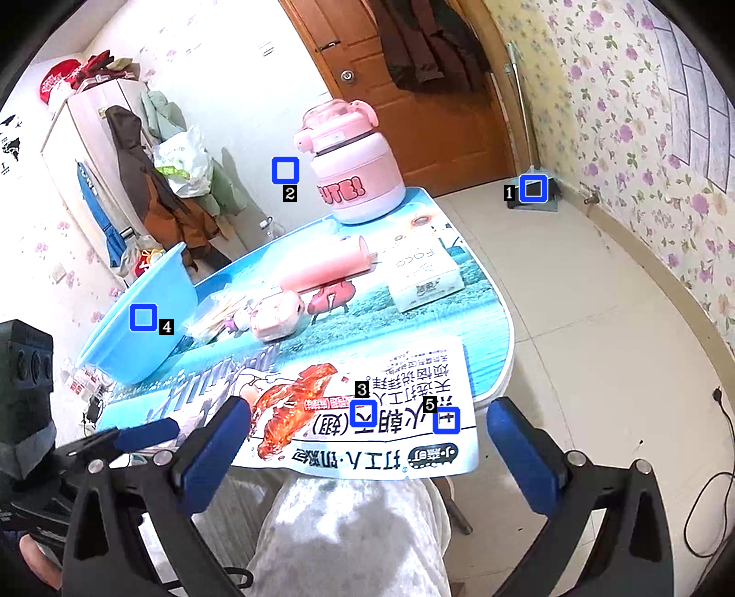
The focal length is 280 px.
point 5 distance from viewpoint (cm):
12.0
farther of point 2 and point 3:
point 2
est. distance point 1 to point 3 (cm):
143.6
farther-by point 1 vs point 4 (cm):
85.9
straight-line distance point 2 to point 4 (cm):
155.6
